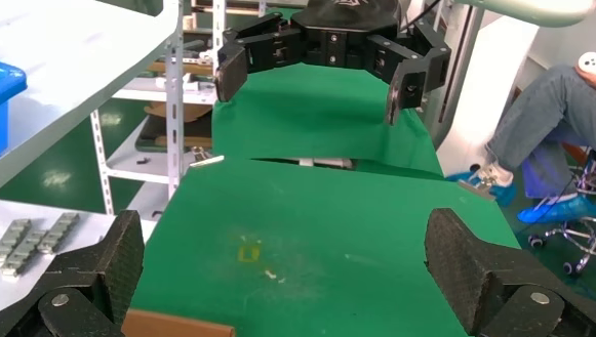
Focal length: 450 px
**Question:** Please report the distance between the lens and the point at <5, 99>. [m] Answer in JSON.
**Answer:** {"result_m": 0.317}

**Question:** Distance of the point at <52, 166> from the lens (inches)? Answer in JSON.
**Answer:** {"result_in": 86.3}

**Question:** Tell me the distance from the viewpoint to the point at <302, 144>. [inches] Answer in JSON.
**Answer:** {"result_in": 55.9}

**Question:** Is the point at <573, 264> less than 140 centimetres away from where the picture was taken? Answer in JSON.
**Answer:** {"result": false}

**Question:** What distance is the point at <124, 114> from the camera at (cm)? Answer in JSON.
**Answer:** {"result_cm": 275.0}

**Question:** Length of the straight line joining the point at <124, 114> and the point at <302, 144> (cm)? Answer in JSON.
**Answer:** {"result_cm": 175.3}

